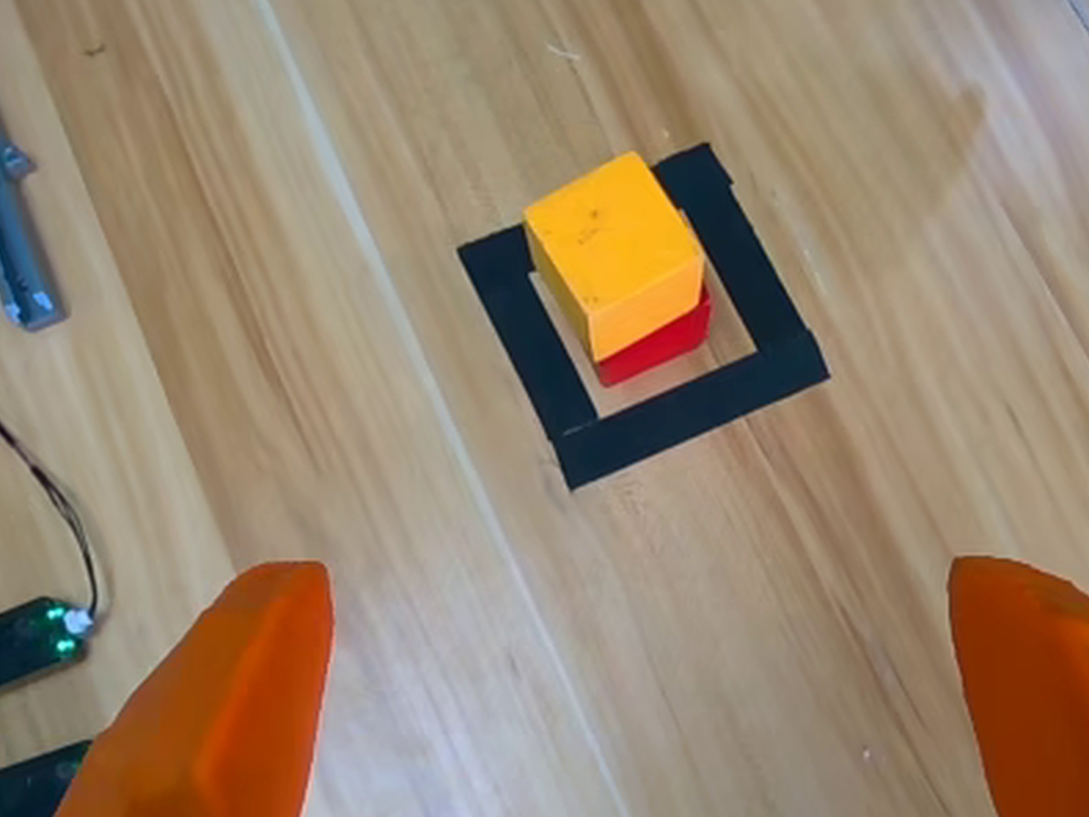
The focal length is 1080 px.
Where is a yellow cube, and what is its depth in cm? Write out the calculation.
Position in the image: (614, 251)
Edges: (576, 183), (659, 329)
Size in pixels = √((659 − 576)² + (329 − 183)²) = 168 px
Actual size ≈ 5.1 cm
Depth = focal length × actual size ÷ size in pixels = 1080 × 5.1 ÷ 168 = 32.8 cm
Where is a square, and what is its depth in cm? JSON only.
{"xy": [595, 447], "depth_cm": 38.5}
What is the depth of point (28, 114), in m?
0.414
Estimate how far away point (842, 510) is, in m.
0.379
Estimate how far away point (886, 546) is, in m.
0.376
